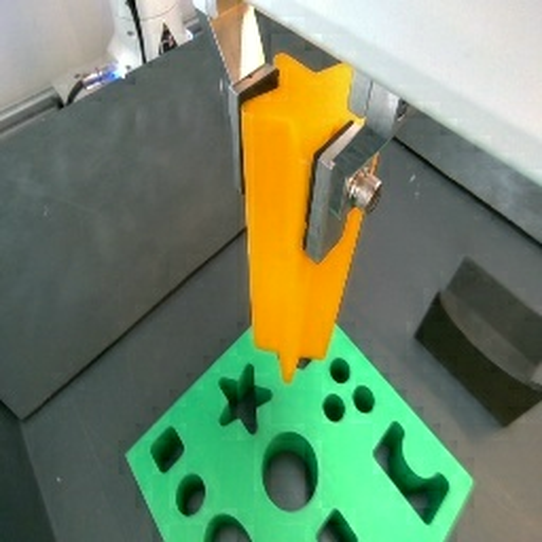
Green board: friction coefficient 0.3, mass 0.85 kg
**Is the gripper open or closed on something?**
The gripper is closed on an object.

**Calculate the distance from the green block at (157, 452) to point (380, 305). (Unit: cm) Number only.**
30.6

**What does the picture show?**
A gripper holds an orange star-shaped peg above a green board with variously shaped holes, on a dark grey surface with a dark block to the right.

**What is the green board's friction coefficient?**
0.3

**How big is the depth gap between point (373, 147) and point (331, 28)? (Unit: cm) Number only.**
2.8

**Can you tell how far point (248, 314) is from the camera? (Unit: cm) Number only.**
44.6

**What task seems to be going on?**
Fitting a shaped piece into its matching hole

